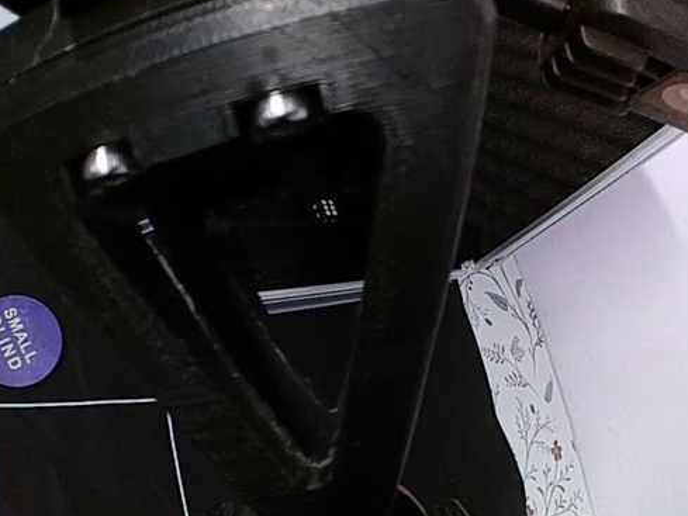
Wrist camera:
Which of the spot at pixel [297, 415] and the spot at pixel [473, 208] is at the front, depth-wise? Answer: The spot at pixel [297, 415]
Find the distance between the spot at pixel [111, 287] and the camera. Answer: About 54 millimeters
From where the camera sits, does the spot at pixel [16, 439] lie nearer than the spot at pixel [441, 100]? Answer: Nope
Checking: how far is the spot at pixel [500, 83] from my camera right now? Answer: About 320 millimeters
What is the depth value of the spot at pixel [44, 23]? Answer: About 41 millimeters
